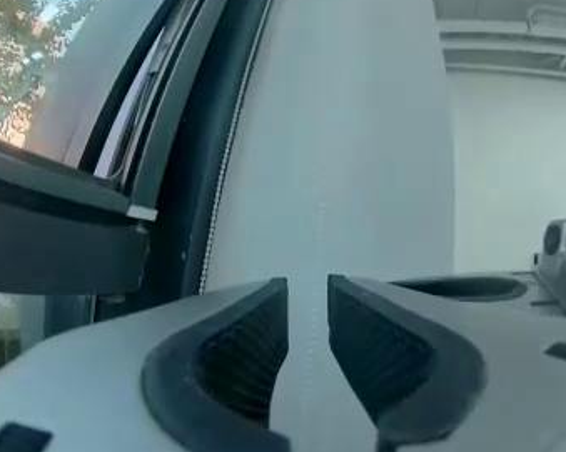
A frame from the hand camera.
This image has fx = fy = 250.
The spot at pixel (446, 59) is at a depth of 1.40 metres.
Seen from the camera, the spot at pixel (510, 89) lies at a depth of 1.31 metres.
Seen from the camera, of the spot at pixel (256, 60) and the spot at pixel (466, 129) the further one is the spot at pixel (466, 129).
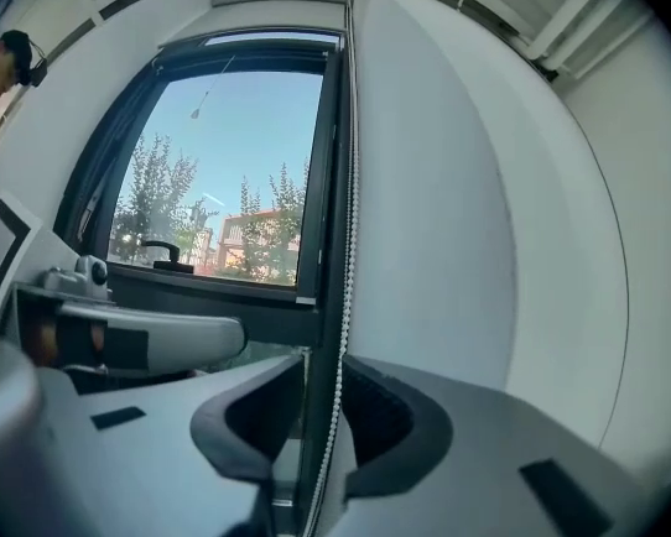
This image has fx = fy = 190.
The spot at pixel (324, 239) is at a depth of 0.32 metres.
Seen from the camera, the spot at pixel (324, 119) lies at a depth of 0.35 metres.
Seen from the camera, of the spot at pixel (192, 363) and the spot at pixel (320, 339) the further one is the spot at pixel (320, 339).
